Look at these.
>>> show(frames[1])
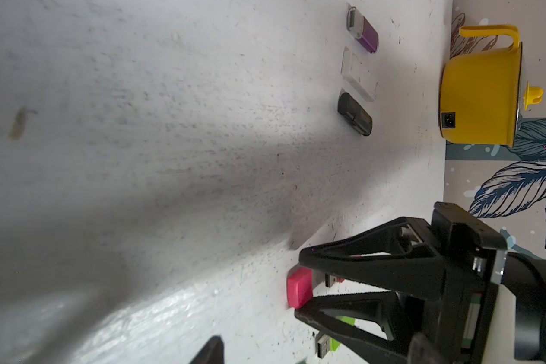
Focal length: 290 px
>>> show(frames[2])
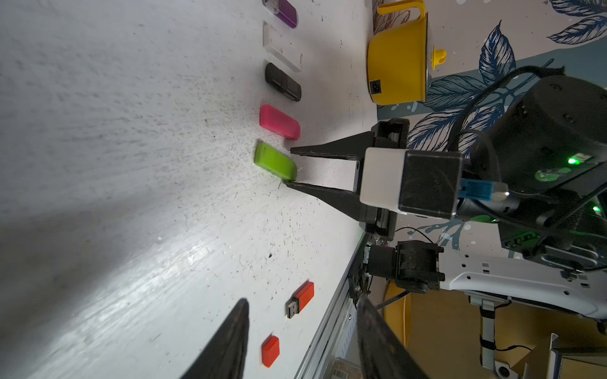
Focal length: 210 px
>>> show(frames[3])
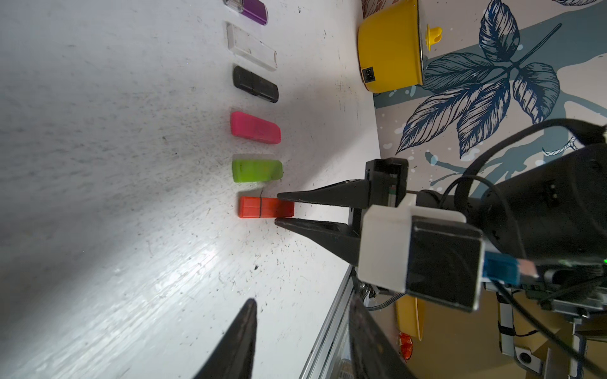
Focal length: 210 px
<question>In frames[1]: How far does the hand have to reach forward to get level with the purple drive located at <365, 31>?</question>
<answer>20.3 cm in the pointing direction.</answer>
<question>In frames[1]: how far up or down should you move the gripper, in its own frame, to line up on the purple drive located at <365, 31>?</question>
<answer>The purple drive located at <365, 31> is 8.3 cm up.</answer>
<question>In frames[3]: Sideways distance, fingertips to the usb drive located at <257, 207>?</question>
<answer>3.8 cm left, approximately.</answer>
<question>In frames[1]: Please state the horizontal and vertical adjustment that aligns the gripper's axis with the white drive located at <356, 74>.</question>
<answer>Approximately 3.2 cm right and 5.5 cm up.</answer>
